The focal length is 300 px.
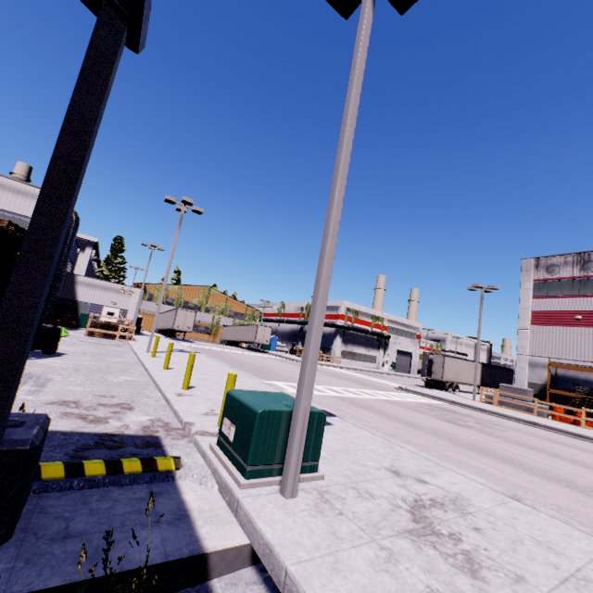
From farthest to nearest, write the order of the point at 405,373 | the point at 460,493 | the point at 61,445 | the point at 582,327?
the point at 405,373, the point at 582,327, the point at 460,493, the point at 61,445

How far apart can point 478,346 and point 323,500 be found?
26.3 metres

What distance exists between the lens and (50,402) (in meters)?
6.73

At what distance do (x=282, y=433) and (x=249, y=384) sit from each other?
355 inches

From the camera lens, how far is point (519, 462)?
9.12 m

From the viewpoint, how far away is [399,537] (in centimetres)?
368

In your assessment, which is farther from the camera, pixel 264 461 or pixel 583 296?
pixel 583 296

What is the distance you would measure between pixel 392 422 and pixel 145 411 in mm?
9050

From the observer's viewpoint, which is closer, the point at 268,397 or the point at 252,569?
the point at 252,569

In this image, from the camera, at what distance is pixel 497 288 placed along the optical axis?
83.8ft

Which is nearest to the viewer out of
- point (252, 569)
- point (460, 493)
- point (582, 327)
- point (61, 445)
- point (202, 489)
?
point (252, 569)

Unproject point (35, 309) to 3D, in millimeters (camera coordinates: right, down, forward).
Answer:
(-2454, 126, 2789)

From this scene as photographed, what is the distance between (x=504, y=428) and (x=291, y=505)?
15.9 meters

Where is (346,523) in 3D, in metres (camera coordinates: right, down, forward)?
(0.63, 2.89, 3.77)

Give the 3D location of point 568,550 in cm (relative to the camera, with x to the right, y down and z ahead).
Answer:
(373, 349, 407)

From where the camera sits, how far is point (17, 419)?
10.7 feet

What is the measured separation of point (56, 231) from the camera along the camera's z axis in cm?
289

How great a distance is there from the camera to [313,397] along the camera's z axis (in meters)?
14.1

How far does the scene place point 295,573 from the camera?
2.81 metres

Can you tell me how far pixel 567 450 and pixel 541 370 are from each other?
65.1 feet

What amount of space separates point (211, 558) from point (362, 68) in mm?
7479

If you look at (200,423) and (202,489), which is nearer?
(202,489)

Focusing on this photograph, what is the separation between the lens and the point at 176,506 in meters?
3.91
